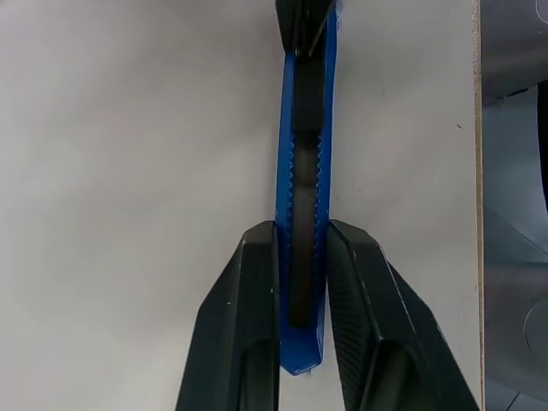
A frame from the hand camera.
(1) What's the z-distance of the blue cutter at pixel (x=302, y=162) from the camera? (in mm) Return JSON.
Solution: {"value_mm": 99}
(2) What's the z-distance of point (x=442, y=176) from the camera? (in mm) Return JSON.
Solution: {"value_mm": 103}
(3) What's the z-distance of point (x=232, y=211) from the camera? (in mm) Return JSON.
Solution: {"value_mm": 109}
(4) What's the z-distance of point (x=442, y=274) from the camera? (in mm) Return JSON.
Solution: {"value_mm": 98}
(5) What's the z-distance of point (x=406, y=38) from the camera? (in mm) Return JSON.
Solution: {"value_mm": 110}
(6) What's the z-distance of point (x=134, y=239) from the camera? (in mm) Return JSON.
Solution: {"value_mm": 110}
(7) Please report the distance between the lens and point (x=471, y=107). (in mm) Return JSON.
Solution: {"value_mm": 106}
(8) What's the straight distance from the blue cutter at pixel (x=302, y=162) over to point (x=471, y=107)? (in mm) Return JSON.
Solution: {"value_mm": 55}
